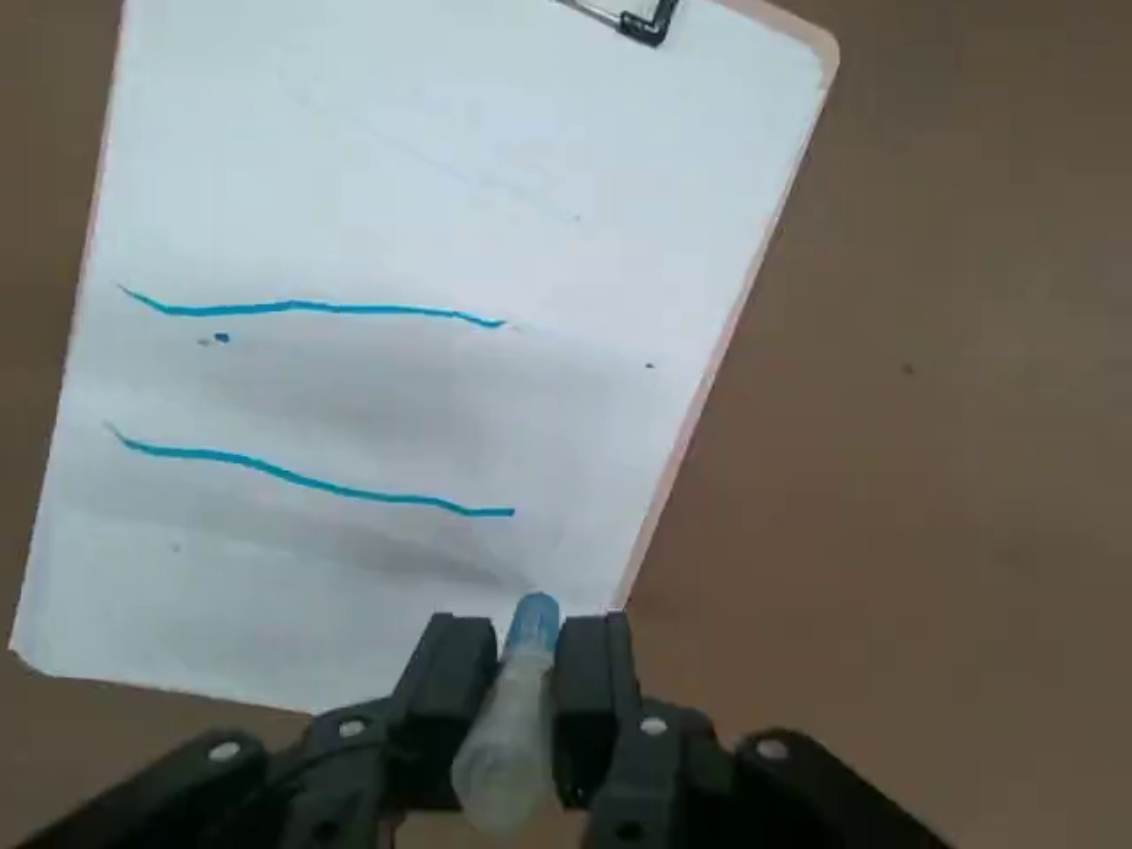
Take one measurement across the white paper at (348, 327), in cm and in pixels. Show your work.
Real size: about 22.2 cm
Edge pixels: (79, 280), (708, 392)
Size in pixels = sqrt((708 - 79)^2 + (392 - 280)^2) = 639 px
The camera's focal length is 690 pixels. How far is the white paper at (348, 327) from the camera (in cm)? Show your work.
Distance from the camera = focal length * real size / size in pixels = 690 * 22.2 / 639 = 24.0 cm
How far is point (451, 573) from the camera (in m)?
0.274
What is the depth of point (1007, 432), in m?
0.303
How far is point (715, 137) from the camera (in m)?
0.241
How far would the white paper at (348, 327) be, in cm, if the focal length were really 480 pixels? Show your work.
Distance from the camera = focal length * real size / size in pixels = 480 * 22.2 / 639 = 16.7 cm
